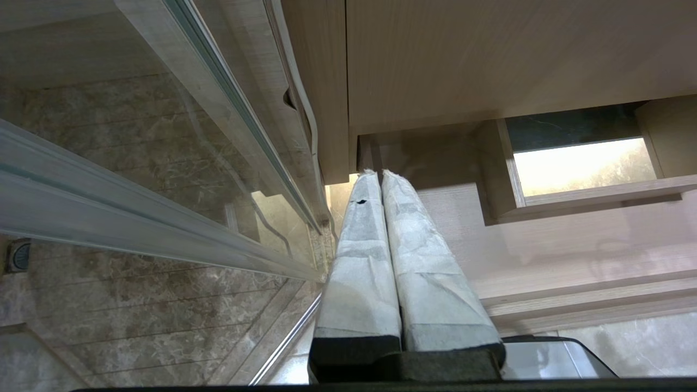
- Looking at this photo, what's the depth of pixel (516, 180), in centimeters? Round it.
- 63 cm
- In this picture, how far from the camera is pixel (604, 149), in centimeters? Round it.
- 80 cm
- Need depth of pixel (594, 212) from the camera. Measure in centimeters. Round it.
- 76 cm
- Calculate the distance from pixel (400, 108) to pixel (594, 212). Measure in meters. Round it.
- 0.55 m
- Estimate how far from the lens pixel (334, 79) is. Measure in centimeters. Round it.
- 41 cm
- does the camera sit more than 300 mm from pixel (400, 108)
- yes
